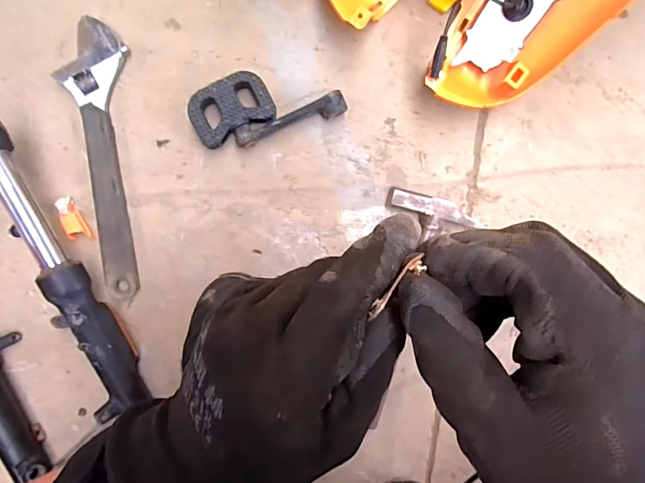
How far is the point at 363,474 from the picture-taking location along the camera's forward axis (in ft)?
1.717

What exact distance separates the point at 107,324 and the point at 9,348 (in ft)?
0.420

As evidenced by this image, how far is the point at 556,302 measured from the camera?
5.10 inches

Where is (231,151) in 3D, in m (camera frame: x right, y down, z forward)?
(-0.101, -0.101, 0.474)

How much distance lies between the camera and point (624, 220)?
0.523 meters

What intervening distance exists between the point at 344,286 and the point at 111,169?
0.402 m

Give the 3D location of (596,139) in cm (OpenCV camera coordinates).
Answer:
(32.8, -12.2, 50.7)

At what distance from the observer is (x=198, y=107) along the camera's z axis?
17.51 inches

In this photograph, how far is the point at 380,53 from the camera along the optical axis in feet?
1.565

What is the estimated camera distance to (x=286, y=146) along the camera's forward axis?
1.574 ft

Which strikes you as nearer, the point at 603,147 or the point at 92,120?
the point at 92,120

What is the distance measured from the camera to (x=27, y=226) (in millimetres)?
420

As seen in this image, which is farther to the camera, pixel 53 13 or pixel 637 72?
pixel 637 72

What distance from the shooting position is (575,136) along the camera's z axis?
0.503 metres

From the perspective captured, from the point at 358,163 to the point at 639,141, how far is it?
0.346 meters

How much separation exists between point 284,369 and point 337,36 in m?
0.431

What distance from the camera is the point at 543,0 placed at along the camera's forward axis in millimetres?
431

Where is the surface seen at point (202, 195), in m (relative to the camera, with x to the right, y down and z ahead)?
(-0.135, -0.052, 0.476)

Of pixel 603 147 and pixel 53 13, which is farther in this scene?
pixel 603 147

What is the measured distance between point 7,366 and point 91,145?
0.266 m

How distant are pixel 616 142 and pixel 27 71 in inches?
26.66
